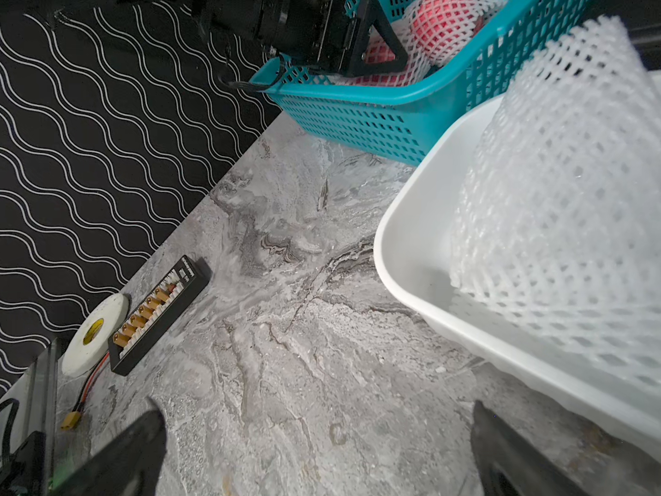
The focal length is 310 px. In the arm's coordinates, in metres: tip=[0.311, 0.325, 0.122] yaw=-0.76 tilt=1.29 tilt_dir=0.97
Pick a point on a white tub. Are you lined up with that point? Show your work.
White tub: pixel (418, 230)
Going straight down, the gripper lands at: (423, 495)
Error right in the picture ≈ 0.040 m
Error up in the picture ≈ 0.123 m
Picture right, in the arm's axes = (cos(yaw), sin(yaw)) = (cos(-0.76), sin(-0.76)) = (0.725, -0.689)
Picture up, in the arm's axes = (-sin(yaw), cos(yaw)) = (0.689, 0.725)
Move = error right × picture right + error up × picture up = 0.040 × (0.725, -0.689) + 0.123 × (0.689, 0.725) = (0.114, 0.062) m
New position = tip + move = (0.311, 0.325) + (0.114, 0.062) = (0.425, 0.387) m
Distance to move = √(0.114² + 0.062²) = 0.130 m
Lined up (within 0.02 m)? 0.130 ≥ 0.02, so no
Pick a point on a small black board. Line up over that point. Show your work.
Small black board: pixel (160, 313)
Going straight down, the gripper lands at: (423, 495)
Error right in the picture ≈ -0.268 m
Error up in the picture ≈ 0.182 m
Picture right, in the arm's axes = (cos(yaw), sin(yaw)) = (cos(-0.76), sin(-0.76)) = (0.725, -0.689)
Picture up, in the arm's axes = (-sin(yaw), cos(yaw)) = (0.689, 0.725)
Move = error right × picture right + error up × picture up = -0.268 × (0.725, -0.689) + 0.182 × (0.689, 0.725) = (-0.069, 0.317) m
New position = tip + move = (0.311, 0.325) + (-0.069, 0.317) = (0.242, 0.642) m
Distance to move = √((-0.069)² + 0.317²) = 0.324 m
Lined up before moving (within 0.02 m)? 0.324 ≥ 0.02, so no
